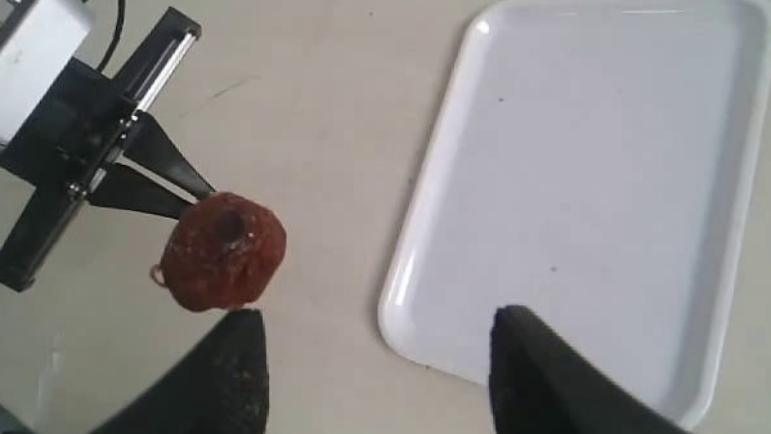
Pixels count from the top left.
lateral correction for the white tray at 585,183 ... Right
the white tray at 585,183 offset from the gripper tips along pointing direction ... 26 cm
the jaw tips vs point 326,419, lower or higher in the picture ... Higher
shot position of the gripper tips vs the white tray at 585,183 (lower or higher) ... Lower
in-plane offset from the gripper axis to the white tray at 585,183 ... Right: 13 cm; down: 7 cm
